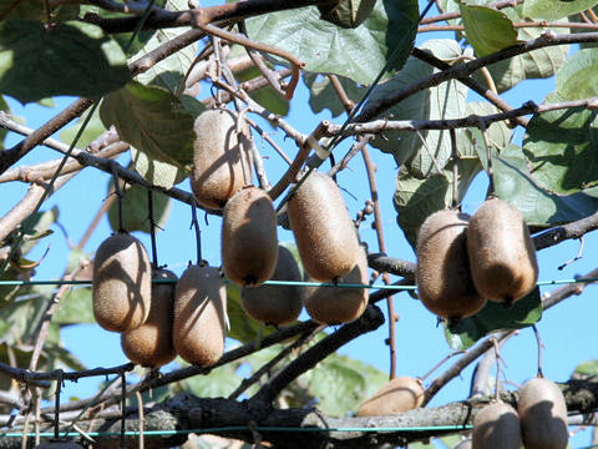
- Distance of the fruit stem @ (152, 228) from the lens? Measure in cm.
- Approx. 99.2 cm
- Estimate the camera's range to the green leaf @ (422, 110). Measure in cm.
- Approx. 124.8 cm
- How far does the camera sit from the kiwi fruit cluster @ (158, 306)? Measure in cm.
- Approx. 93.9 cm
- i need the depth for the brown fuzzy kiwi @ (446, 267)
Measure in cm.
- Approx. 86.8 cm
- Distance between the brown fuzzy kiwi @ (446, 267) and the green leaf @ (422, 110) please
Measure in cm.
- Approx. 39.9 cm
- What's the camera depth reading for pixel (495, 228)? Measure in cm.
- Approx. 84.7 cm
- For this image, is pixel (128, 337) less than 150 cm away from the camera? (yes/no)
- Yes
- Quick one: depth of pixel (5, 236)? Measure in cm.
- Approx. 118.1 cm
